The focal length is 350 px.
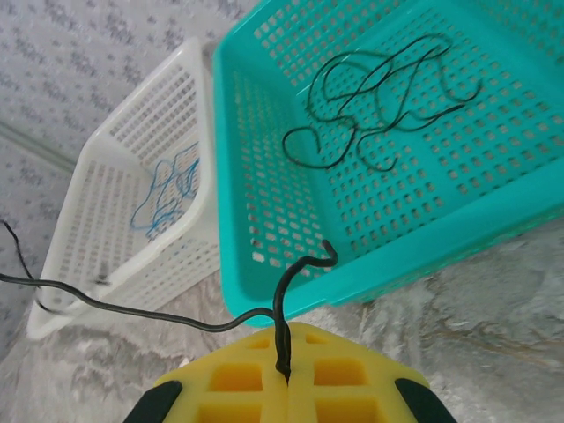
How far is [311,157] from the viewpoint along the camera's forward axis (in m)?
0.358

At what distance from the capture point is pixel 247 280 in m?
0.194

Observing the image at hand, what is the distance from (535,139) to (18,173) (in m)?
0.925

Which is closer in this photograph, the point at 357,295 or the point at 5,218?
the point at 357,295

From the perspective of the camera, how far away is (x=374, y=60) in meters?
0.369

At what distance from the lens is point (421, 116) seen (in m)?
0.295

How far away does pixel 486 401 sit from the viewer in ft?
0.606

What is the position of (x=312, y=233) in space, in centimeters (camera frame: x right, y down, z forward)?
(2.3, 1.8, 27.6)

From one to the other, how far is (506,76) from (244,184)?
22.1 cm

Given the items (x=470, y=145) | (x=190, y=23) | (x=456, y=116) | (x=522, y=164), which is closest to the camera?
(x=522, y=164)

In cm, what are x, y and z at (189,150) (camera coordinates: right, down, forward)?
(-14.7, -9.6, 53.8)

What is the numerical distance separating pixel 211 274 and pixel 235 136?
0.162 meters

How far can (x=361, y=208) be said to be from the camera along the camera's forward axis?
29.3cm

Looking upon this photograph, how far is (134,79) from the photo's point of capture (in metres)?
0.600

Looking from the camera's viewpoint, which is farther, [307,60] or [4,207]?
[4,207]

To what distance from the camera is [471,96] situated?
10.80 inches

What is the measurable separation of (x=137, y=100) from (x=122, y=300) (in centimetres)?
32.0

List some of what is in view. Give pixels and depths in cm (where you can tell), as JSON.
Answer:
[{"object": "black cable", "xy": [280, 300]}, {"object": "white basket", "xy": [132, 132], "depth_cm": 54.5}]
